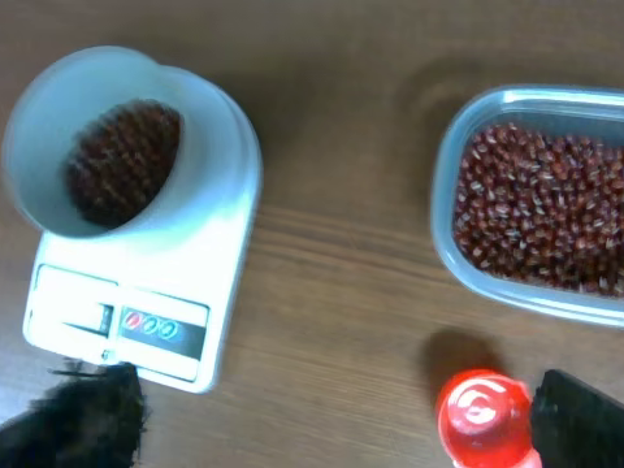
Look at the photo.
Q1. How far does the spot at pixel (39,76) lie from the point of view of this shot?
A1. The spot at pixel (39,76) is at a depth of 15.3 inches.

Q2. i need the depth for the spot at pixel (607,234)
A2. The image puts the spot at pixel (607,234) at a depth of 9.3 inches.

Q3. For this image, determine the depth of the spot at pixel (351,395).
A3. The spot at pixel (351,395) is at a depth of 11.3 inches.

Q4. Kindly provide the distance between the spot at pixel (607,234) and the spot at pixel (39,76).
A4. The segment joining the spot at pixel (607,234) and the spot at pixel (39,76) has a length of 18.3 inches.

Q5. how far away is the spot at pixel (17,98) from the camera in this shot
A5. The camera is separated from the spot at pixel (17,98) by 15.4 inches.

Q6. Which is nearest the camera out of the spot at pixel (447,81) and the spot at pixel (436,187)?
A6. Of the two, the spot at pixel (447,81) and the spot at pixel (436,187), the one nearest the camera is the spot at pixel (436,187).

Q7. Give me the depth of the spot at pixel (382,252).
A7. The depth of the spot at pixel (382,252) is 11.7 inches.

